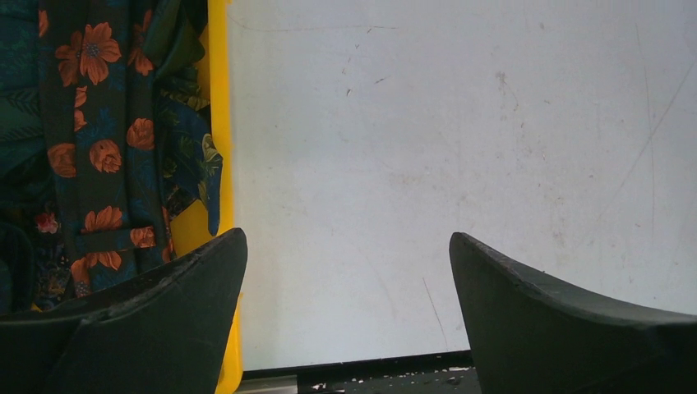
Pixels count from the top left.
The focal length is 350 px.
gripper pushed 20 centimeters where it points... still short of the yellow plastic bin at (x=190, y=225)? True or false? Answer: False
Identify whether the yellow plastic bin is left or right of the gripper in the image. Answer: Left
